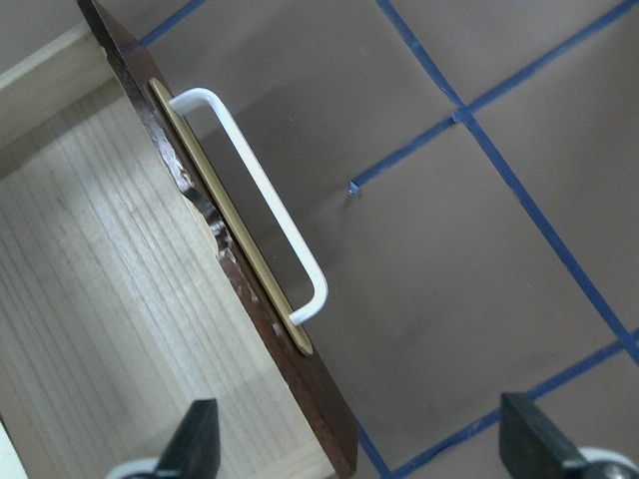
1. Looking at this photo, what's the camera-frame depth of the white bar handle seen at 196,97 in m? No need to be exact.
In camera coordinates, the white bar handle seen at 196,97 has a depth of 0.30 m.
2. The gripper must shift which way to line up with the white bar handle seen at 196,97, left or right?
The lateral correction needed for the white bar handle seen at 196,97 is to the left.
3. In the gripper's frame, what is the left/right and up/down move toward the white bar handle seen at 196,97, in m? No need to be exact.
To center the white bar handle seen at 196,97 on the tool axis, the gripper moves 0.09 m left and 0.14 m up.
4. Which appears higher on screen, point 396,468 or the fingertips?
The fingertips are higher in the image.
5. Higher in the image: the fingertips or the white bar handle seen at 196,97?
In the image, the white bar handle seen at 196,97 appears higher than the fingertips.
